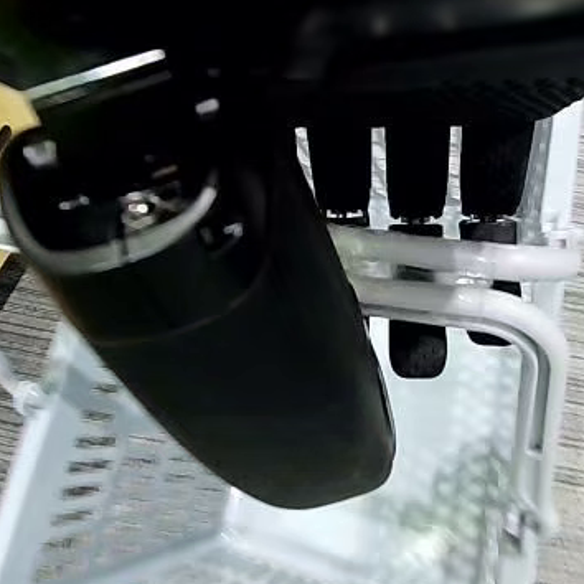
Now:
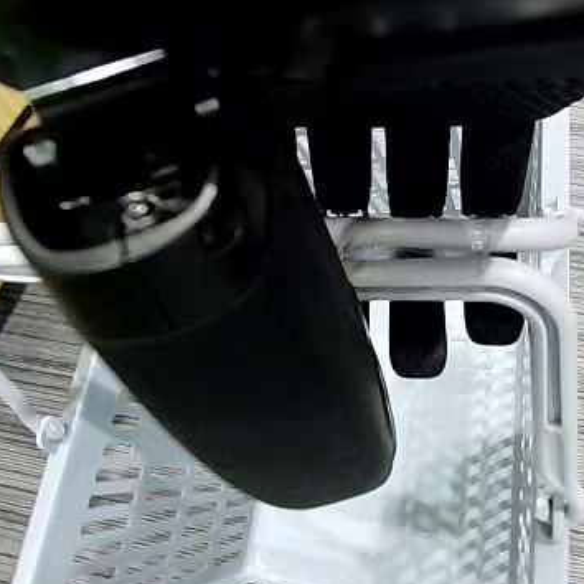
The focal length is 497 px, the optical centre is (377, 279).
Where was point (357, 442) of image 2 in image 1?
on the gripper
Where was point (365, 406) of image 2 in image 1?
on the gripper
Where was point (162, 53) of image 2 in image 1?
on the gripper
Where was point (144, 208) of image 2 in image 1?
on the gripper
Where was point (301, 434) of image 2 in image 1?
on the gripper
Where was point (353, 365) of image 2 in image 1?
on the gripper
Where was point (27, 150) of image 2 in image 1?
on the gripper
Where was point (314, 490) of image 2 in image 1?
on the gripper
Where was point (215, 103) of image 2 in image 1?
on the gripper
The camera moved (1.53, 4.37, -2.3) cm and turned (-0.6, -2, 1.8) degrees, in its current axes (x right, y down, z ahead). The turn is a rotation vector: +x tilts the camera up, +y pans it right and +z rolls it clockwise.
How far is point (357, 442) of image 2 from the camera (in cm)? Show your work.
Same point in image 1: it moves with the camera, so can't triangulate
Estimated depth: about 8.5 cm
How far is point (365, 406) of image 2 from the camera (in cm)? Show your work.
Same point in image 1: it moves with the camera, so can't triangulate
Estimated depth: about 8.2 cm
